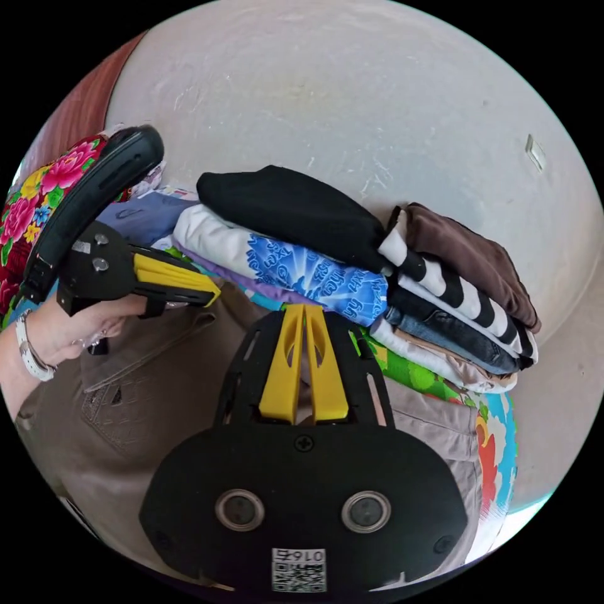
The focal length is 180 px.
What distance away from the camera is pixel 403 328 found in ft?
1.051

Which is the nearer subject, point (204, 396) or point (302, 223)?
point (204, 396)

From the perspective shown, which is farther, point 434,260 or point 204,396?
point 434,260

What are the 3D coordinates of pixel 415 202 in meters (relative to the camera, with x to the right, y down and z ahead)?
(0.381, -0.360, 0.476)

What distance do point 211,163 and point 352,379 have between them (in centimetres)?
88.9

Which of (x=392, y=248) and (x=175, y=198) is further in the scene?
(x=175, y=198)

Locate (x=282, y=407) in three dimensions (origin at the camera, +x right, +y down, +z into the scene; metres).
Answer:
(-0.009, 0.038, 0.060)

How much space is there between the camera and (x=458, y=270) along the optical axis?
9.68 inches

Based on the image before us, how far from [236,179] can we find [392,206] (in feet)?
1.658

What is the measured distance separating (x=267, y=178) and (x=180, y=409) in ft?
1.614

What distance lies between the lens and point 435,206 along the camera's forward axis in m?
0.458

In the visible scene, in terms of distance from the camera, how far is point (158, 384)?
17.6 centimetres

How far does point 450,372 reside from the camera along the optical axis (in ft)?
1.019

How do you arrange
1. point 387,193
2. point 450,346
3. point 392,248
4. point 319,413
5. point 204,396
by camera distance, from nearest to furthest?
point 319,413, point 204,396, point 392,248, point 450,346, point 387,193

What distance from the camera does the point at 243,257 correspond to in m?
0.277

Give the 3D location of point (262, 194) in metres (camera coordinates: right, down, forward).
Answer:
(-0.082, -0.213, 0.292)

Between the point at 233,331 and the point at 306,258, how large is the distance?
0.160m

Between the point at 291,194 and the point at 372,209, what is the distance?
1.202 feet

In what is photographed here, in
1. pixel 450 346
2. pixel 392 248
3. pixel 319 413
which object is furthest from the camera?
pixel 450 346

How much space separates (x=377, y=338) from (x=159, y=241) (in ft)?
1.844

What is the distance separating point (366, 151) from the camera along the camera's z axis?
420 mm

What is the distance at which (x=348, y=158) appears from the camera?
45.3cm
